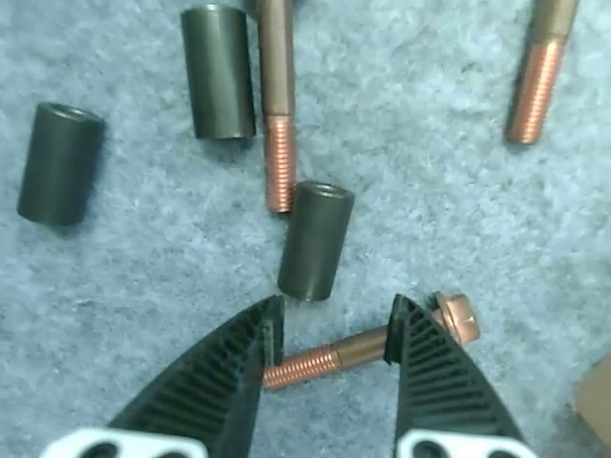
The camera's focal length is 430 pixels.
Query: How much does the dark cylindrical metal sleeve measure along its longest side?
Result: 3.6 centimeters
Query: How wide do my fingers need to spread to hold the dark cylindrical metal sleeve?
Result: 1.7 centimeters
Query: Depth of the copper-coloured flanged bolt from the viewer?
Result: 14.2 centimeters
